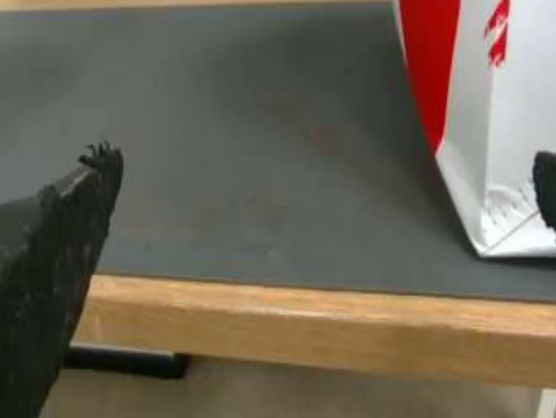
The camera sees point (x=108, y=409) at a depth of 121.8 centimetres.
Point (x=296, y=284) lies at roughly 25.5 centimetres from the camera.
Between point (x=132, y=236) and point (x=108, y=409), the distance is 104.1 centimetres.
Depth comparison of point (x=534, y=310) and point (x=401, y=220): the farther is point (x=401, y=220).
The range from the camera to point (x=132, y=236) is 29.1 centimetres.
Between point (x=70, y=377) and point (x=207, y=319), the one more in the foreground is point (x=207, y=319).
